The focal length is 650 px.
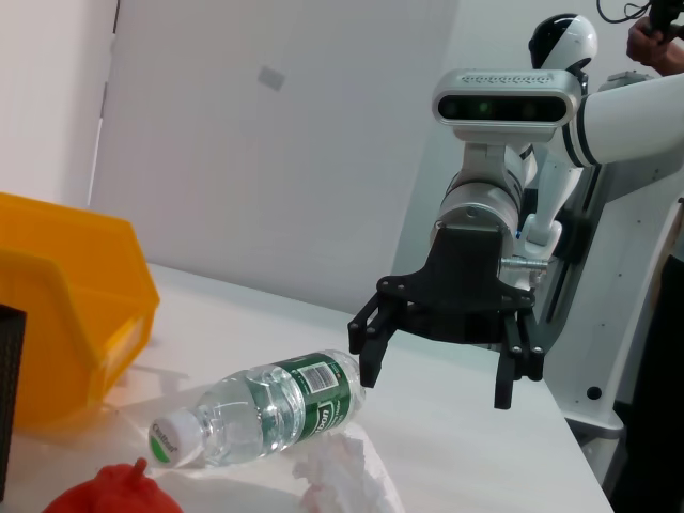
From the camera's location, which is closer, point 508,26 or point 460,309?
point 460,309

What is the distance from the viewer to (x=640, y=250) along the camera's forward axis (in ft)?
6.730

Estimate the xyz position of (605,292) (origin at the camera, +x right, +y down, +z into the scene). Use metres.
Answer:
(0.870, 0.107, 2.109)

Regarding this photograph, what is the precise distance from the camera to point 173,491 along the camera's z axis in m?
0.396

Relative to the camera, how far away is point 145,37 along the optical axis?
0.791 meters

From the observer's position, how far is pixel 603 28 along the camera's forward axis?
220.3cm

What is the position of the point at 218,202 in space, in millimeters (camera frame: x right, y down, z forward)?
(-147, -72, 825)

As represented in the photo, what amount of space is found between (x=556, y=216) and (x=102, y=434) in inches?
74.11

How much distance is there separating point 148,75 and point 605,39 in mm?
1888

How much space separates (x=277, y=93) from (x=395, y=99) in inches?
5.66

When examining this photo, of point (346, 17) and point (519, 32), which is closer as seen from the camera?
point (346, 17)

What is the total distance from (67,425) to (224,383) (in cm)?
11.0

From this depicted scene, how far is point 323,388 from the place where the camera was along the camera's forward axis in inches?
18.37

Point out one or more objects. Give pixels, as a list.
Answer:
- clear bottle [262,408]

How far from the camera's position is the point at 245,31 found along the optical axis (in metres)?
0.781

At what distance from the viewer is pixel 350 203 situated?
2.674 ft

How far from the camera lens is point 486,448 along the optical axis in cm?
55.2

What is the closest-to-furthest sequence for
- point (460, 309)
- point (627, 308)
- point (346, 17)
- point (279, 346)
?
point (460, 309), point (279, 346), point (346, 17), point (627, 308)
